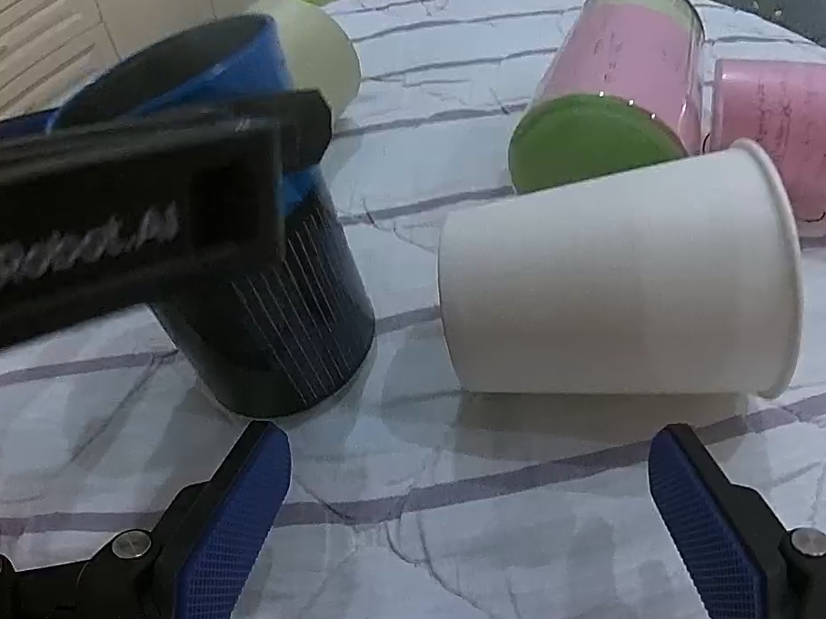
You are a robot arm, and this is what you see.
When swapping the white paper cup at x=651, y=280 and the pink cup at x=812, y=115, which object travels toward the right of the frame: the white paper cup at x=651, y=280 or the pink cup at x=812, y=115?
the white paper cup

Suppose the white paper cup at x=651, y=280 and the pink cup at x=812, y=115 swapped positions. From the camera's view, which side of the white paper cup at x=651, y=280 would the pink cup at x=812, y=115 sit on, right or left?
left

